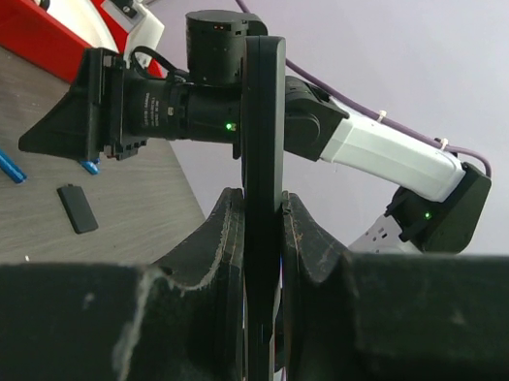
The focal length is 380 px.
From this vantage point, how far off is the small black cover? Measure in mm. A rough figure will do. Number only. 434
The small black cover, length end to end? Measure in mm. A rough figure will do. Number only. 58
